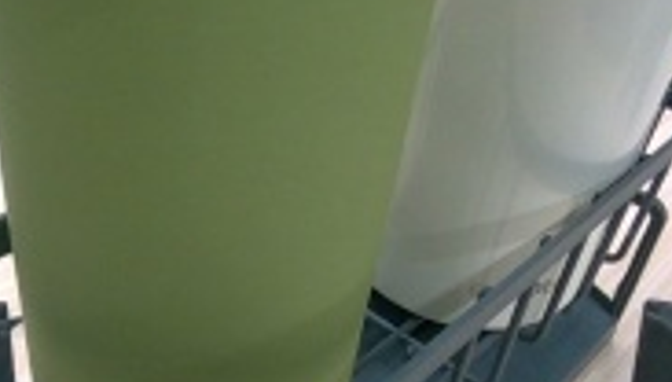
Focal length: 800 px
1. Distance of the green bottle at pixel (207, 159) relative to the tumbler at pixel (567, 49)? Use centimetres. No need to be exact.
11
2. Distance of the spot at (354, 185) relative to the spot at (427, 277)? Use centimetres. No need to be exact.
11
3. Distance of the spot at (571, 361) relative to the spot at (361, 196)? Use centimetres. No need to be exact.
18
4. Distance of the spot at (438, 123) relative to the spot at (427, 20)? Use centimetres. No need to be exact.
8
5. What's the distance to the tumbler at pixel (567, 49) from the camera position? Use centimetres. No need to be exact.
19
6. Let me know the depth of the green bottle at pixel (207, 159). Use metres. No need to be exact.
0.11
